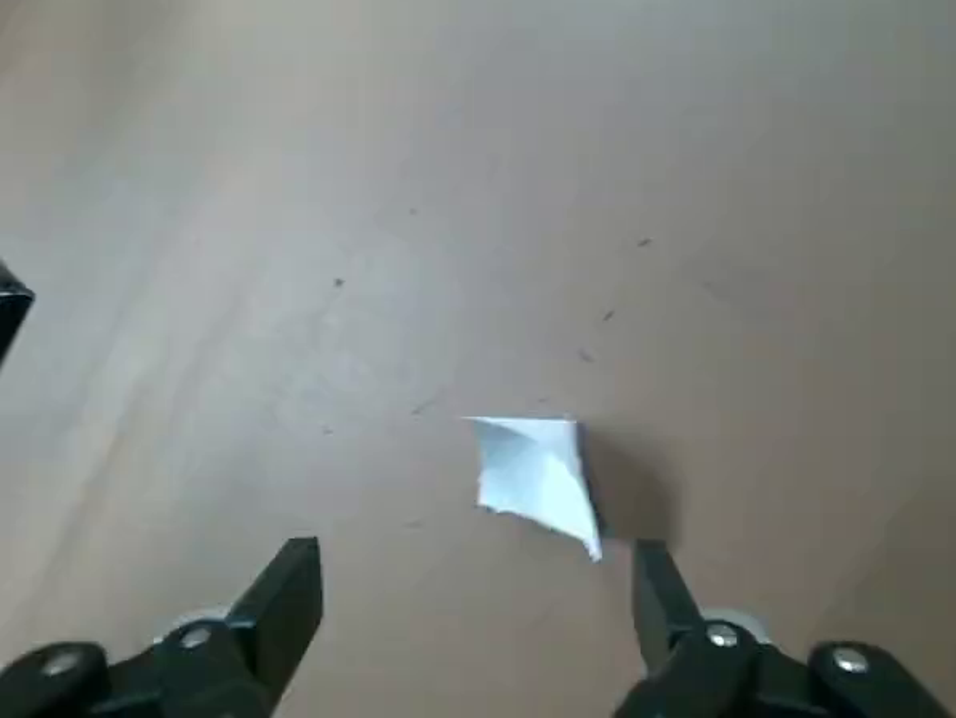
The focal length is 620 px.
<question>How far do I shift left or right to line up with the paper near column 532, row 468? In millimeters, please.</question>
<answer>16 right</answer>
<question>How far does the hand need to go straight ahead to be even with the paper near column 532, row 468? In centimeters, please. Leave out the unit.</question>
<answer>11.1</answer>
